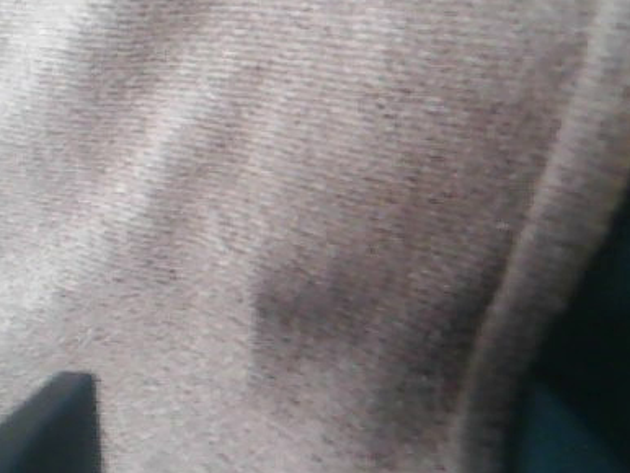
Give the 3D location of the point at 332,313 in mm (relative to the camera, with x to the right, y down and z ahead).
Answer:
(3, 13, 136)

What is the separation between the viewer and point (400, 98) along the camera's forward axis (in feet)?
0.40

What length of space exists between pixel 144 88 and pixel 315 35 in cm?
4.0

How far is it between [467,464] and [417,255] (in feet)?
0.11

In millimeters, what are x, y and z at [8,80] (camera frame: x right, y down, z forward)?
(-64, -33, 171)

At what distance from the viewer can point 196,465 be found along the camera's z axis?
0.17 m

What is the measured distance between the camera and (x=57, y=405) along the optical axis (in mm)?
102

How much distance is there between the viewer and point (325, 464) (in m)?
0.14

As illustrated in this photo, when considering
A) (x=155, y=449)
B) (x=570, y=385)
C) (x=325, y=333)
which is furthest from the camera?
(x=155, y=449)

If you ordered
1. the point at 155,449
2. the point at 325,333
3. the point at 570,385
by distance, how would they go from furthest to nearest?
the point at 155,449 > the point at 325,333 > the point at 570,385

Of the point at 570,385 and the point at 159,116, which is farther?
the point at 159,116

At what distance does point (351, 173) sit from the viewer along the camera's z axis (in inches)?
5.07

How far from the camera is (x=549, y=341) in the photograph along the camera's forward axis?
0.12 metres

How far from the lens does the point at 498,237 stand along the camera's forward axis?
0.387ft

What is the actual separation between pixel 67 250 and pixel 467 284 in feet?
0.30

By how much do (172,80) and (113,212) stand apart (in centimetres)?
3.1

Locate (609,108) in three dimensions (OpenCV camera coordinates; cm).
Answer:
(3.8, -1.7, 10.7)

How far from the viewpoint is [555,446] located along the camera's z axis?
0.340ft

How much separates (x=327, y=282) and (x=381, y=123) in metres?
0.03

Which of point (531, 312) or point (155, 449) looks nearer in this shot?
point (531, 312)

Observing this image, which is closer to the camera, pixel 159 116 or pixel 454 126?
pixel 454 126

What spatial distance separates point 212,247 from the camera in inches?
5.85

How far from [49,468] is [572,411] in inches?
2.48
